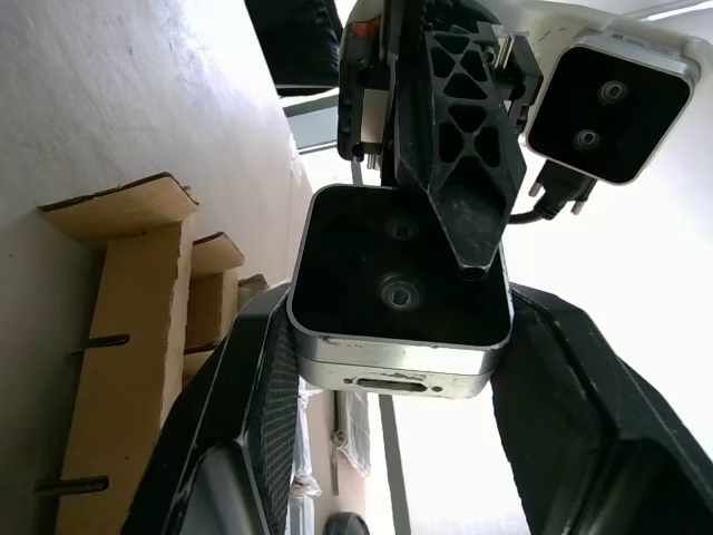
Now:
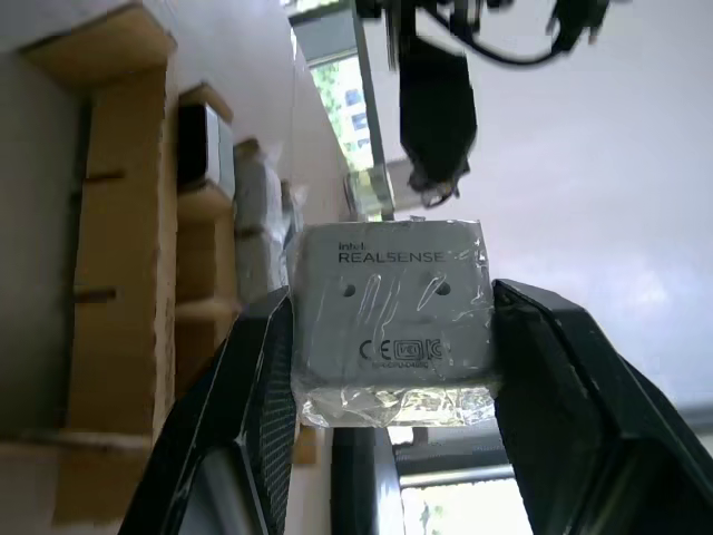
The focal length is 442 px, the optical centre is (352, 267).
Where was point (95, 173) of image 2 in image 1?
[99, 336]
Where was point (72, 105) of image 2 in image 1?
[83, 255]
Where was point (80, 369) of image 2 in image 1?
out of view
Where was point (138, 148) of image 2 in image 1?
[148, 311]
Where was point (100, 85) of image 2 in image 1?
[115, 237]
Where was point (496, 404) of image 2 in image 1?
on the gripper
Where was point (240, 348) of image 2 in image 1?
on the gripper
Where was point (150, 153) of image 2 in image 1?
[161, 317]
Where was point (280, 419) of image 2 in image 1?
on the gripper
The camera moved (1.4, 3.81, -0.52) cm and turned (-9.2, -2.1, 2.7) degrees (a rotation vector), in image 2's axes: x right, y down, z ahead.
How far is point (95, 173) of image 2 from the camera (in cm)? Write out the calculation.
In image 1: (99, 336)
Lens distortion: small
Corrected for the turn = (99, 336) rotated by (9.2, 2.1, -2.7) degrees = (125, 275)
Shift in y = 275 - 173 = 102 px
Pixels from centre = 275 - 267 = 8 px
Depth = (focal length * move down - pixels from centre * move ahead) / shift = (442 * 3.81 - 8 * (-0.52)) / 102 = (1684.02 - (-4.16)) / 102 = 1688.18 / 102 = 16.6 cm
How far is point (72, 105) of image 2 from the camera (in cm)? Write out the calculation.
In image 1: (83, 255)
Lens distortion: small
Corrected for the turn = (83, 255) rotated by (9.2, 2.1, -2.7) degrees = (99, 196)
Shift in y = 196 - 105 = 91 px
Pixels from centre = 196 - 267 = -71 px
Depth = (focal length * move down - pixels from centre * move ahead) / shift = (442 * 3.81 - (-71) * (-0.52)) / 91 = (1684.02 - 36.92) / 91 = 1647.1 / 91 = 18.1 cm
